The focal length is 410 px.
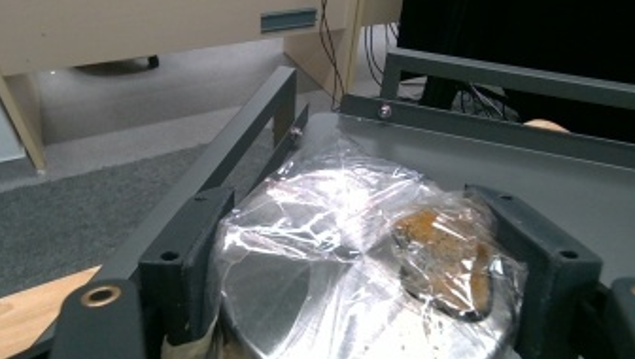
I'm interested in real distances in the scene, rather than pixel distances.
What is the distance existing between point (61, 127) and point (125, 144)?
304 millimetres

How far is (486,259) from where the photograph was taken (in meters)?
0.079

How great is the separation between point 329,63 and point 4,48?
1218mm

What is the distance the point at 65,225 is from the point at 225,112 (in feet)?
2.723

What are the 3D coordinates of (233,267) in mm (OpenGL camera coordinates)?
(-16, -17, -78)

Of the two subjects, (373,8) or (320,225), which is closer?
(320,225)

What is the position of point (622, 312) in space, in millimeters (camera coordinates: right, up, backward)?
(46, -20, -62)

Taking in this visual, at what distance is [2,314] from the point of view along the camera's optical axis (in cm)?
30.8

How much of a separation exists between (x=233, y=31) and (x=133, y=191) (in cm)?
69.0

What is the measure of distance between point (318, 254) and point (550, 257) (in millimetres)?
41

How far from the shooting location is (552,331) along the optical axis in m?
0.074

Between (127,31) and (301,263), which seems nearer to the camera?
(301,263)

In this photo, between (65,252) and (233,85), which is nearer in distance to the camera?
(65,252)

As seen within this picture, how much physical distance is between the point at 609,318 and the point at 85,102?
2.085 m

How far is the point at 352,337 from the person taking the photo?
2.70 inches

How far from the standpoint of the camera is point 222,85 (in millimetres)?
2048

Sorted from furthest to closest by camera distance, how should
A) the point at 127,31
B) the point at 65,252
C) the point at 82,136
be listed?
the point at 82,136, the point at 127,31, the point at 65,252

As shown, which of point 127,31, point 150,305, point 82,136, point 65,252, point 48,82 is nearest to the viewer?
point 150,305

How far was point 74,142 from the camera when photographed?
1588mm

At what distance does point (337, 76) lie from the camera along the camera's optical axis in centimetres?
186.3

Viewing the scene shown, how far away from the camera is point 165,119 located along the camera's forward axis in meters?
1.763

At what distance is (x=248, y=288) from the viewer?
0.076m

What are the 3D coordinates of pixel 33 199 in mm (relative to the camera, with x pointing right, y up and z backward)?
(-962, -67, -1352)
